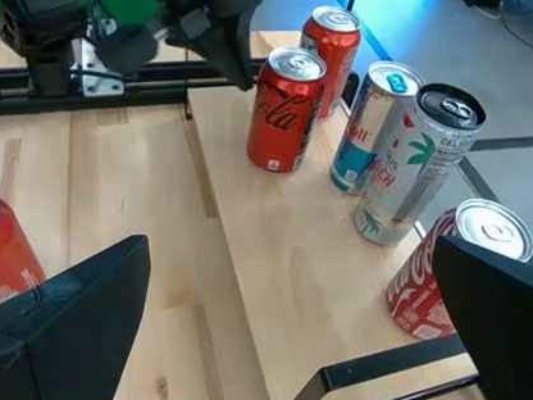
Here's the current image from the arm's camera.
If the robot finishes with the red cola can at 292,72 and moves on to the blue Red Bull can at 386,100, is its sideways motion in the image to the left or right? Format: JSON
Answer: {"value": "right"}
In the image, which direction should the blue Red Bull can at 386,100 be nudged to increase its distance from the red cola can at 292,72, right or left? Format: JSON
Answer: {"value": "right"}
